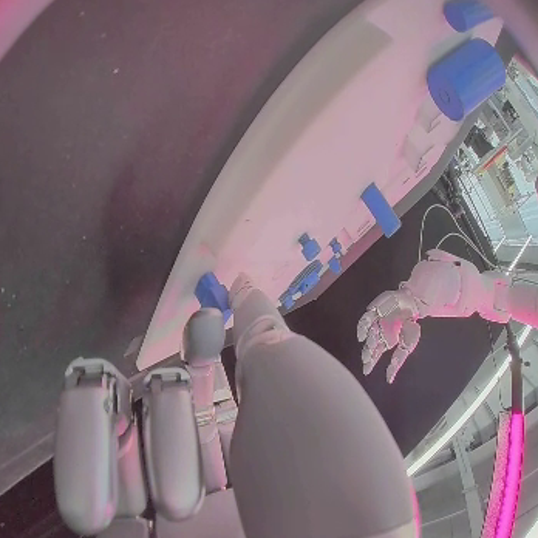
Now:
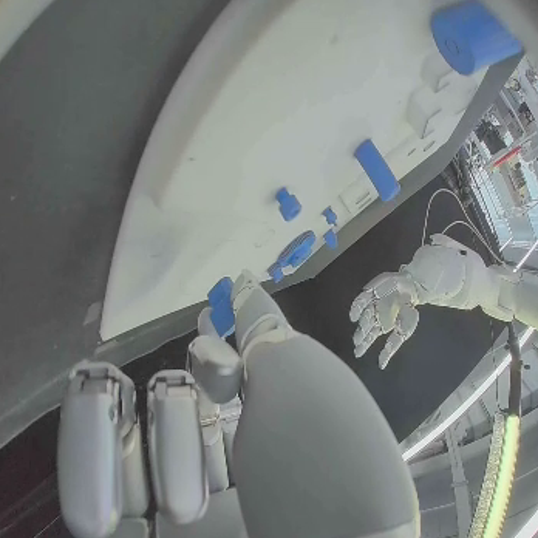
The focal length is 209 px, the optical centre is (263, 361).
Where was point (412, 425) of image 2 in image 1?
[418, 436]
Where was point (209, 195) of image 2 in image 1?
[250, 247]
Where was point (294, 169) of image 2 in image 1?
[313, 218]
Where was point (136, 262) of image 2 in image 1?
[179, 300]
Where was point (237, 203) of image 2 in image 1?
[268, 250]
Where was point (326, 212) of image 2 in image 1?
[333, 243]
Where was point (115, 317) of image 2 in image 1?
[152, 348]
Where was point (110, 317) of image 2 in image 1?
[148, 348]
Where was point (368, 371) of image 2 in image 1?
[375, 386]
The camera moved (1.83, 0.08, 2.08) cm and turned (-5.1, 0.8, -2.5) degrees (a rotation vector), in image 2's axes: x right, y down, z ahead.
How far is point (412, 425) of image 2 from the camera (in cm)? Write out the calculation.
Match in image 1: (418, 436)
Lens distortion: too large to triangulate
Estimated depth ~ 124.8 cm
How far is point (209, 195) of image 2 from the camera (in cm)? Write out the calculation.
Match in image 1: (250, 247)
Lens distortion: too large to triangulate
Estimated depth ~ 8.2 cm
